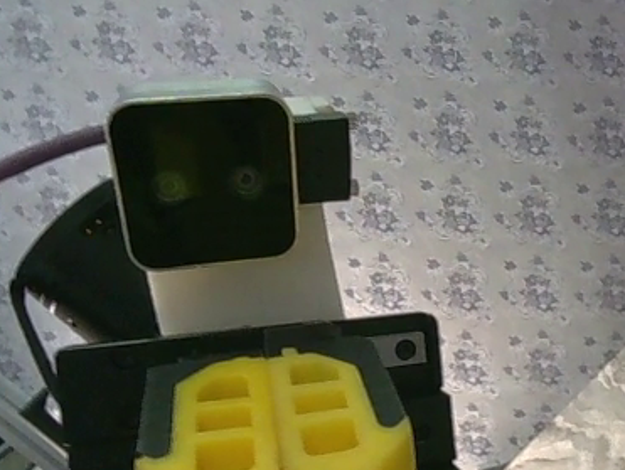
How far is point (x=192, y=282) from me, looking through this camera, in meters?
0.153 m.
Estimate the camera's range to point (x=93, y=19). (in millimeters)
723 mm.
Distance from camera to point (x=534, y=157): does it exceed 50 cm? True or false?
True.
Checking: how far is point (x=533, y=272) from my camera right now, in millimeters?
703 mm.
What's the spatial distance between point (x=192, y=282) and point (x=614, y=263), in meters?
0.650 m.
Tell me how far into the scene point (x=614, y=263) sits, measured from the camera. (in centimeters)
69.5 cm.
